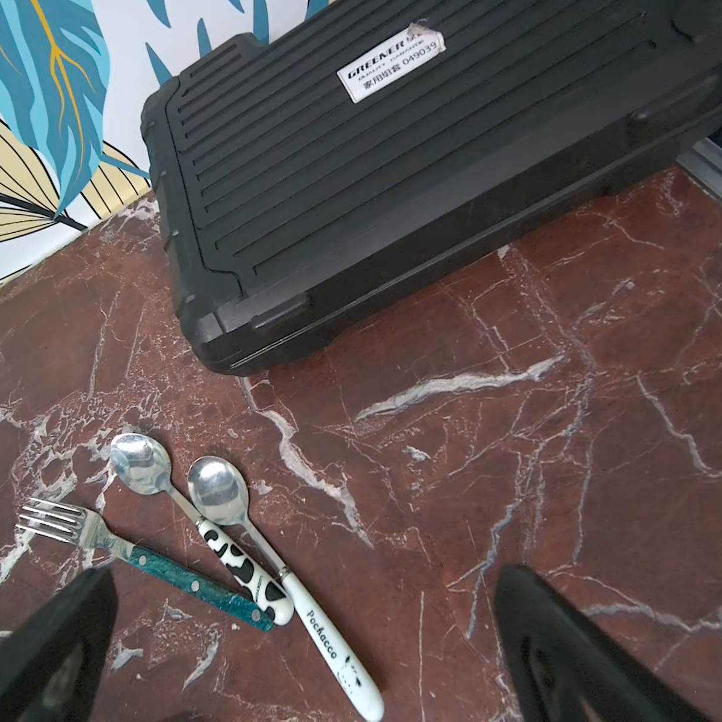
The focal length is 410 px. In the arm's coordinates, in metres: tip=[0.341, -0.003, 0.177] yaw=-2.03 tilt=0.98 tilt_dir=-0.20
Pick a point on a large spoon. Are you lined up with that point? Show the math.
Large spoon: pixel (140, 459)
Where the gripper would land, going straight down: (405, 579)
Gap right in the picture ≈ -0.181 m
Gap up in the picture ≈ 0.071 m
Picture right, in the arm's axes = (cos(yaw), sin(yaw)) = (cos(-2.03), sin(-2.03)) = (-0.443, -0.896)
Picture up, in the arm's axes = (-sin(yaw), cos(yaw)) = (0.896, -0.443)
Move = gap right × picture right + gap up × picture up = -0.181 × (-0.443, -0.896) + 0.071 × (0.896, -0.443) = (0.144, 0.131) m
New position = tip + move = (0.341, -0.003) + (0.144, 0.131) = (0.485, 0.128) m
Distance to move = √(0.144² + 0.131²) = 0.195 m
Lined up (within 0.02 m)? 0.195 ≥ 0.02, so no
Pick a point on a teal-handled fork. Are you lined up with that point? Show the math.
Teal-handled fork: pixel (68, 522)
Where the gripper would land, going straight down: (405, 579)
Gap right in the picture ≈ -0.265 m
Gap up in the picture ≈ 0.034 m
Picture right, in the arm's axes = (cos(yaw), sin(yaw)) = (cos(-2.03), sin(-2.03)) = (-0.443, -0.896)
Picture up, in the arm's axes = (-sin(yaw), cos(yaw)) = (0.896, -0.443)
Move = gap right × picture right + gap up × picture up = -0.265 × (-0.443, -0.896) + 0.034 × (0.896, -0.443) = (0.148, 0.222) m
New position = tip + move = (0.341, -0.003) + (0.148, 0.222) = (0.489, 0.219) m
Distance to move = √(0.148² + 0.222²) = 0.267 m
Lined up (within 0.02 m)? 0.267 ≥ 0.02, so no
